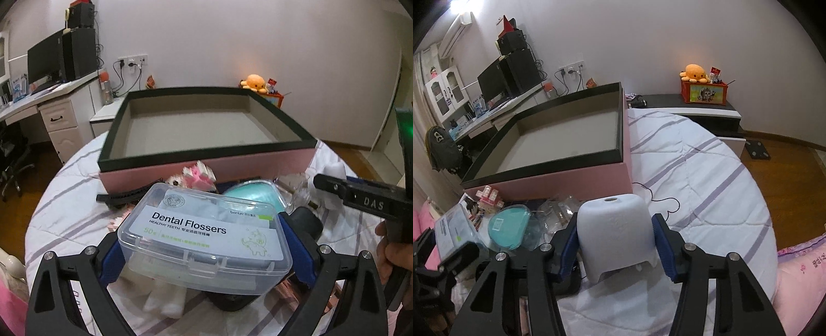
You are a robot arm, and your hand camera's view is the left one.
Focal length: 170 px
If you measured from the camera, would the spot at pixel (78, 137) or the spot at pixel (79, 178) be closer? The spot at pixel (79, 178)
Seen from the camera, which is farther off, the spot at pixel (158, 203) or the spot at pixel (124, 170)? The spot at pixel (124, 170)
Depth check: which is nearer the camera, the spot at pixel (192, 227) or the spot at pixel (206, 121)? The spot at pixel (192, 227)
Tell me if the spot at pixel (234, 238) is nearer to the camera than 17 centimetres. Yes or no? Yes
